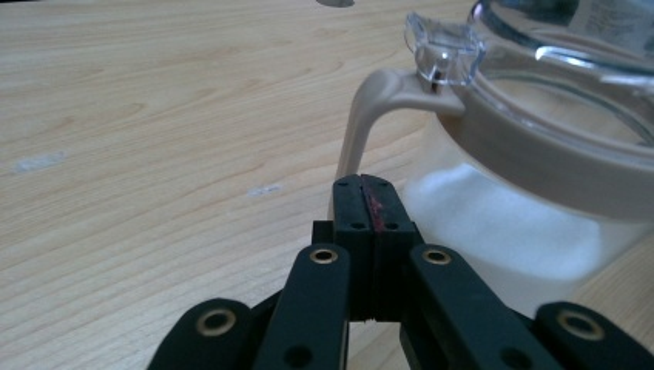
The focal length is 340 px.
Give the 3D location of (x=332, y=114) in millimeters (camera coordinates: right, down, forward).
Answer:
(4, -51, 242)

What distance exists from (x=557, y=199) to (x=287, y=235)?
0.373 ft

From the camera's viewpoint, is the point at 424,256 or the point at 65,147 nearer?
the point at 424,256

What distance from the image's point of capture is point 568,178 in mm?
80

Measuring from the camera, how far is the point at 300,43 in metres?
0.32

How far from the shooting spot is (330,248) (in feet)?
0.25

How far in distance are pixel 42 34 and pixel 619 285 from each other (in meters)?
0.45

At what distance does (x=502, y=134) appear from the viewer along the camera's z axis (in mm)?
85

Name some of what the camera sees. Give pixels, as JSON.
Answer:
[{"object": "lid", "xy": [569, 47]}]

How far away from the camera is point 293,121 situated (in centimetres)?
23.2

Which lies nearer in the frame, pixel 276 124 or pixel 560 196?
pixel 560 196

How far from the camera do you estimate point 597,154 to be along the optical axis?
7.5 cm

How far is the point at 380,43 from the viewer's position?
33.7 centimetres

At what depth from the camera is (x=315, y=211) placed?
0.18m

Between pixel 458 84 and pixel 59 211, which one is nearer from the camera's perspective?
pixel 458 84

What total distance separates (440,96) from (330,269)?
2.26 inches

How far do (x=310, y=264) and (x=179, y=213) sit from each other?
0.397ft

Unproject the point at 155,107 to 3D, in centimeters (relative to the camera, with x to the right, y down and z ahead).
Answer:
(-11.9, -5.4, 23.0)
